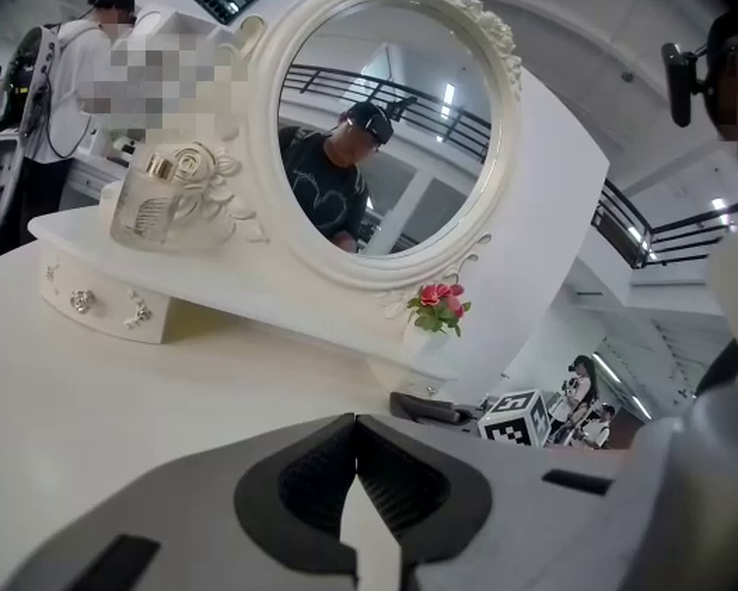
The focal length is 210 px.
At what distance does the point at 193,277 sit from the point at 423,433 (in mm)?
247

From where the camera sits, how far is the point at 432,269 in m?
0.442

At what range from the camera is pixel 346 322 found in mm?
381

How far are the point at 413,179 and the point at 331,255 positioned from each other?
305.5 cm

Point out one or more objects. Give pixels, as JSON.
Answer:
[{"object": "large oval mirror", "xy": [384, 126]}]

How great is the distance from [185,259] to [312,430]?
256 mm

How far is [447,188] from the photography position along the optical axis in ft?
9.077

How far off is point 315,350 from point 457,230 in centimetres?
40.0

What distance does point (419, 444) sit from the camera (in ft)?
0.217

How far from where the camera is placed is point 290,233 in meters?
0.289

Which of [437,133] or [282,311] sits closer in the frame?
[282,311]

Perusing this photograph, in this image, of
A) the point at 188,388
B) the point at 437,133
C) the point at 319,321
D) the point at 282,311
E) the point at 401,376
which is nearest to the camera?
the point at 188,388

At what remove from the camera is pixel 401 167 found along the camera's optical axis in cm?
283.6

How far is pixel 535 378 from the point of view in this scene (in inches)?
112.89

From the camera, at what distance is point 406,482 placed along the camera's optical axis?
60 millimetres

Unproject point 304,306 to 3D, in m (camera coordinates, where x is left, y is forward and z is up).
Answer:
(0.110, 0.350, -0.017)

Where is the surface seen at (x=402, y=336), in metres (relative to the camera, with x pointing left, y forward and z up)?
(-0.072, 0.439, -0.087)

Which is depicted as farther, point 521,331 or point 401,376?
point 521,331
